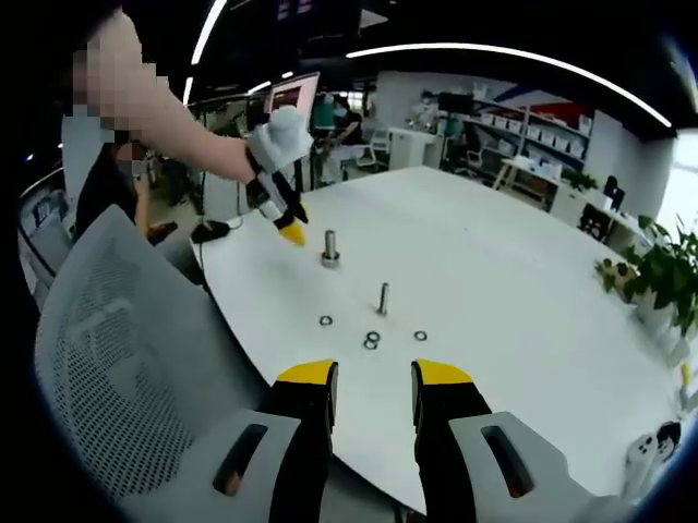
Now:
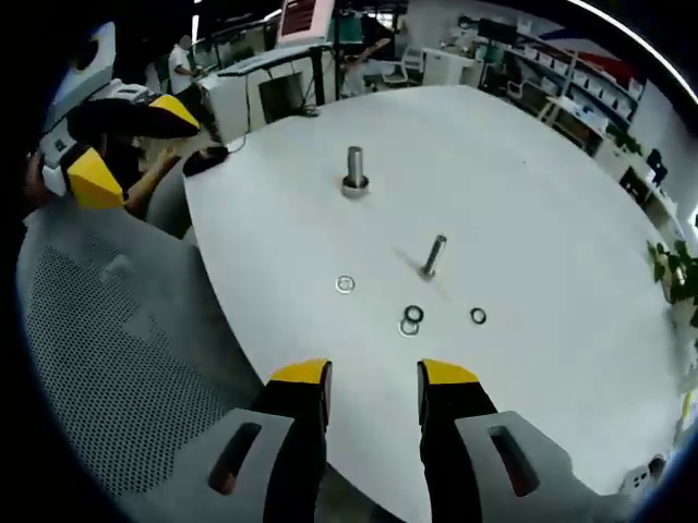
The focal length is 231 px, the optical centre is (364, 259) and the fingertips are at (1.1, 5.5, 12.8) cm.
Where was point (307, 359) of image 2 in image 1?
[313, 360]
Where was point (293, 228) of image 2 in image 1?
[287, 286]
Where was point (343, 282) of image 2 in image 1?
[323, 320]
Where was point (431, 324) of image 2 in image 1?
[385, 343]
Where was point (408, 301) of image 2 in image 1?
[369, 329]
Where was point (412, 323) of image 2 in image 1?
[372, 342]
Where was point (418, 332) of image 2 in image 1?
[377, 348]
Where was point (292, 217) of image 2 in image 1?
[286, 279]
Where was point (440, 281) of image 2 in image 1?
[391, 316]
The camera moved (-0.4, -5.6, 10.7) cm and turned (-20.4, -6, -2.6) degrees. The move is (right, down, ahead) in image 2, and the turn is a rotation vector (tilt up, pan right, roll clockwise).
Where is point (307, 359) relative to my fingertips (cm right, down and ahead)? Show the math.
Same point in image 1: (313, 360)
Lens distortion: too large to triangulate
Estimated depth: about 18.7 cm
Right of the camera: about -5.1 cm
Down from the camera: about 8.8 cm
Offset = (right, down, depth) - fingertips = (-5.1, 8.8, 18.7) - (1.1, 5.5, 12.8) = (-6.2, 3.3, 5.9) cm
Is that point where the fingertips would close? no
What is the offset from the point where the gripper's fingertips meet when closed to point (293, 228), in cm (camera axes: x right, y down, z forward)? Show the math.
Same point in image 1: (287, 286)
Lens distortion: too large to triangulate
Estimated depth: about 27.0 cm
Right of the camera: about -8.6 cm
Down from the camera: about -3.8 cm
Offset = (right, down, depth) - fingertips = (-8.6, -3.8, 27.0) - (1.1, 5.5, 12.8) = (-9.7, -9.3, 14.2) cm
Is that point where the fingertips would close? no
